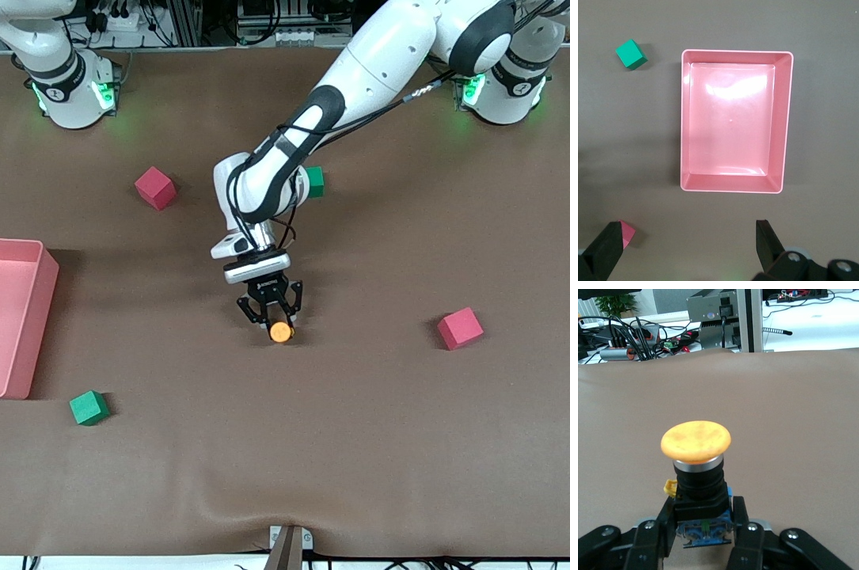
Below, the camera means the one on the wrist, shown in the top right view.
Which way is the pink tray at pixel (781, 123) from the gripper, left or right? right
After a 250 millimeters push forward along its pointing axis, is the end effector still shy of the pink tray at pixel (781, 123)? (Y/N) Y
